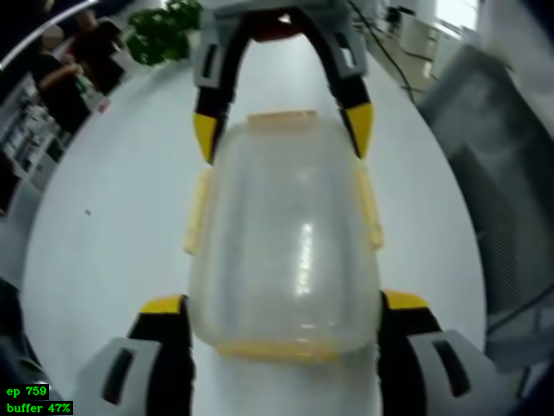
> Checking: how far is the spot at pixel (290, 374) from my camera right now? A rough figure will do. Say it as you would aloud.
Thirteen centimetres.
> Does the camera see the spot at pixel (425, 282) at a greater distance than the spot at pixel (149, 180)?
No.
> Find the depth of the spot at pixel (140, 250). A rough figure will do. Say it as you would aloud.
Twenty-one centimetres.
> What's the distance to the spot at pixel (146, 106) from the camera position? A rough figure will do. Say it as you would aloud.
Forty centimetres.
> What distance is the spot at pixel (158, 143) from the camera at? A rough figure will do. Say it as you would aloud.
Thirty centimetres.
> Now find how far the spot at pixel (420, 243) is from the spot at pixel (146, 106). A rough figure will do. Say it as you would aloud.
Sixty-two centimetres.
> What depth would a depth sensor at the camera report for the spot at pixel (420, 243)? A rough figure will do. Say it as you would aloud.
Sixteen centimetres.
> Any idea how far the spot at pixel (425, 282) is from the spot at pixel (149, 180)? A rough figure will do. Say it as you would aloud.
Thirty-seven centimetres.
